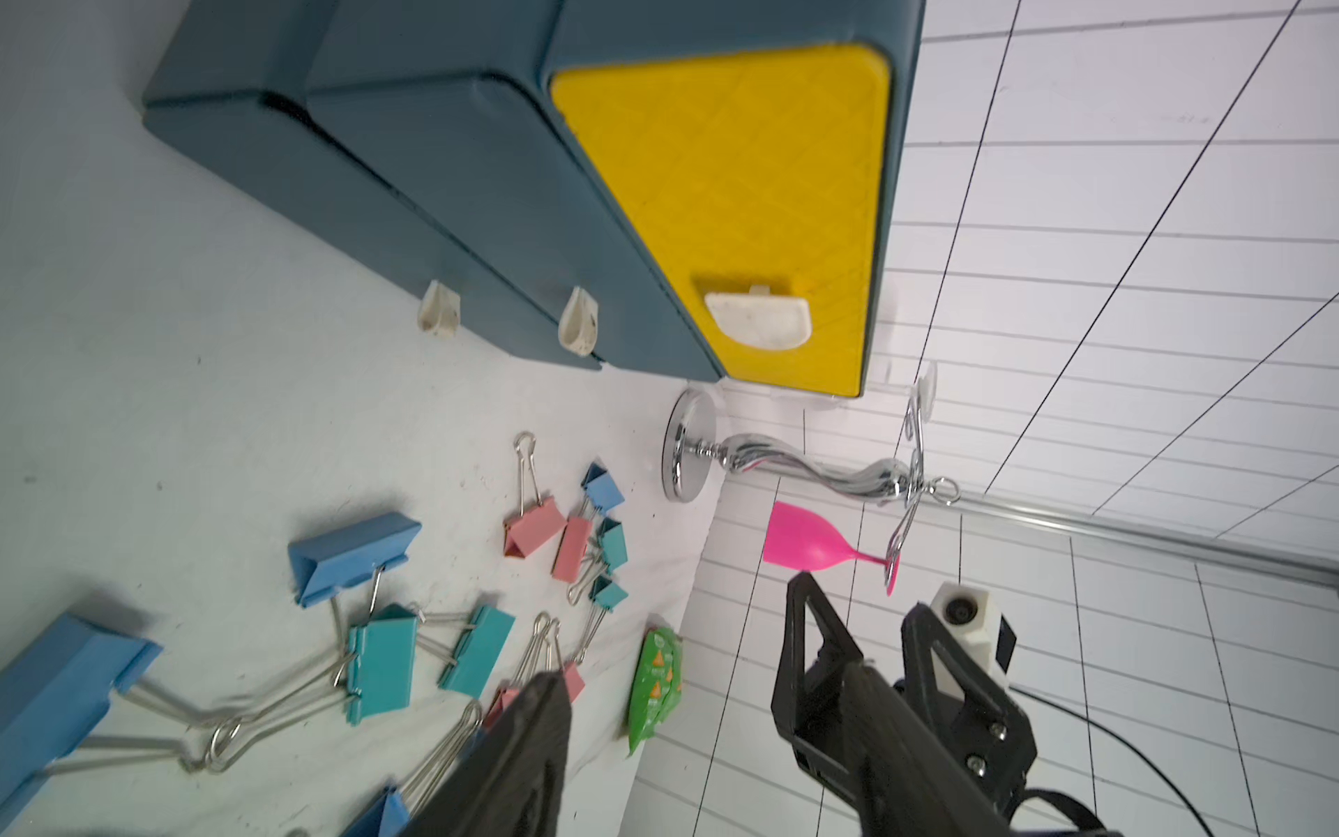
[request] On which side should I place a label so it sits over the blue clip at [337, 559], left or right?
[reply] left
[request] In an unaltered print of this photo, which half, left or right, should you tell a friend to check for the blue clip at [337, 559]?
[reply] left
